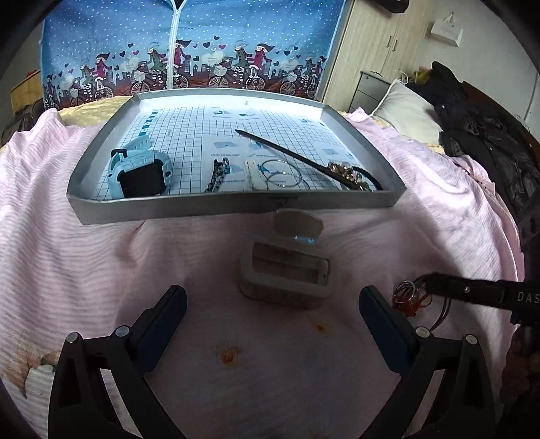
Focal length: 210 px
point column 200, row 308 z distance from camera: 10.6 cm
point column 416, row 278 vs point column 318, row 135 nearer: Point column 416, row 278
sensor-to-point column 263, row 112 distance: 31.0 cm
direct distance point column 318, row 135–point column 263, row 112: 10.0 cm
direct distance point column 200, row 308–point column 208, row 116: 26.9 cm
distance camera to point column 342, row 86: 98.3 cm
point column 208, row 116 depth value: 26.5 cm
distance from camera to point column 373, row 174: 25.8 cm
